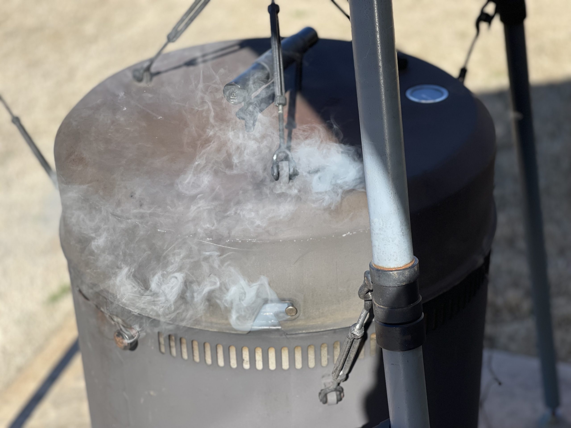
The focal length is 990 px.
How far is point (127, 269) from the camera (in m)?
1.332
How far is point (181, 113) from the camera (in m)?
1.457
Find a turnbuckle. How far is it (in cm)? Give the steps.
Location: (349, 348)
Edges: (329, 403), (369, 274)
Apparent size = √((369 − 329)² + (403 − 274)²) = 135 px
Physical size ≈ 18.0 cm
Distance from the camera = focal length × physical size / apparent size = 990 × 18.0 / 135 = 132.0 cm
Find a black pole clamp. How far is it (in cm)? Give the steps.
Location: (397, 307)
Edges: (394, 270), (402, 350)
Apparent size = √((402 − 394)² + (350 − 270)²) = 80 px
Physical size ≈ 9.4 cm
Distance from the camera = focal length × physical size / apparent size = 990 × 9.4 / 80 = 116.3 cm
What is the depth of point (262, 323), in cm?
131.2
